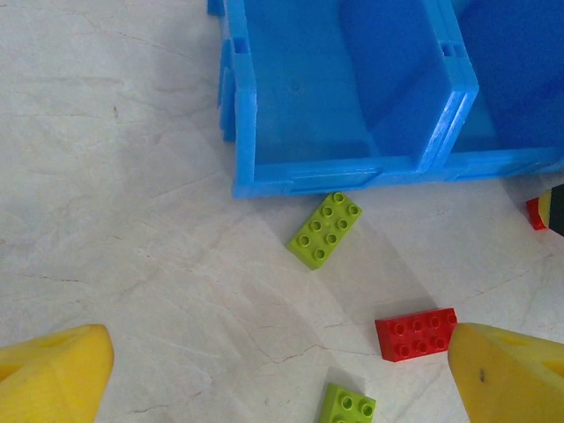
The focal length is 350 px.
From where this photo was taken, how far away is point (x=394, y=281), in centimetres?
Roughly 30.0 centimetres.
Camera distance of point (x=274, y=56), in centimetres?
Point (x=274, y=56) sits about 33.6 centimetres away.
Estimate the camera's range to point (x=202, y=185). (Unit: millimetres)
It's about 288 millimetres away.
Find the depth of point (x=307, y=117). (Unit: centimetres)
Somewhere near 32.4 centimetres.
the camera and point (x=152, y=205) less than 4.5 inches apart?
No
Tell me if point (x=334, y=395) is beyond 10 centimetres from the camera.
Yes
